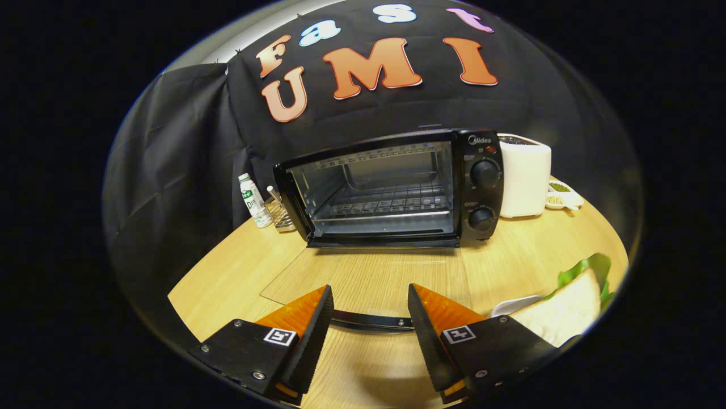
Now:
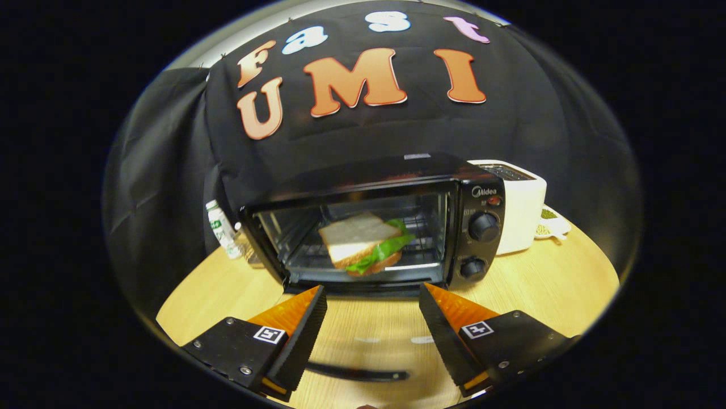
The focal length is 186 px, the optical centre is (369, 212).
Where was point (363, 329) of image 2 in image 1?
[377, 278]
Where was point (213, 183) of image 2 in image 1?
[242, 164]
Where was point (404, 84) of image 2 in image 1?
[418, 69]
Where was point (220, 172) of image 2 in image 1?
[248, 154]
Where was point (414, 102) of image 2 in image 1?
[429, 84]
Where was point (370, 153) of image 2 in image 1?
[391, 131]
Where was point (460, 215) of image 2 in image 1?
[461, 160]
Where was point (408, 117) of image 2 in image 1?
[426, 98]
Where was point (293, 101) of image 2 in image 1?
[316, 87]
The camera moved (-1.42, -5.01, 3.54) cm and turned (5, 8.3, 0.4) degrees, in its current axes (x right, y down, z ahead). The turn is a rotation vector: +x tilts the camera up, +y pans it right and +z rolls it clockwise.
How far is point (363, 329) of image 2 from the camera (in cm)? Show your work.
Same point in image 1: (377, 278)
Lens distortion: too large to triangulate
Estimated depth ≈ 19.7 cm
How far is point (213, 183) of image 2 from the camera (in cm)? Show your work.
Same point in image 1: (242, 164)
Lens distortion: too large to triangulate
Estimated depth ≈ 71.3 cm
